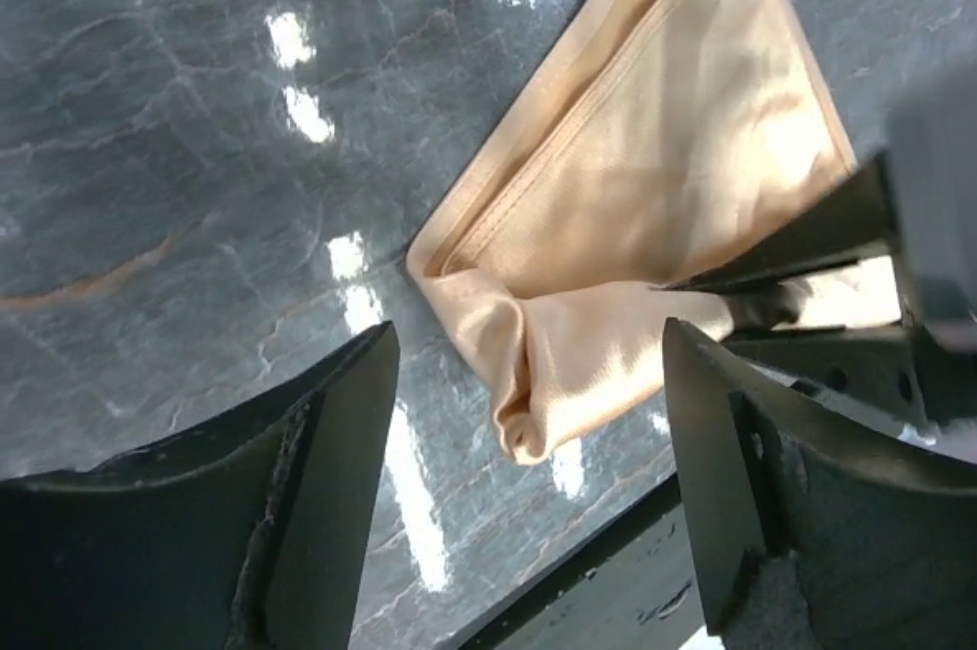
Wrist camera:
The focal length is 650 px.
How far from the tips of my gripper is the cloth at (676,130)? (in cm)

11.6 cm

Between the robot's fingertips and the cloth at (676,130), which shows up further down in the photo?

the robot's fingertips

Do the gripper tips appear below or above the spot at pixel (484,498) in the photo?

above

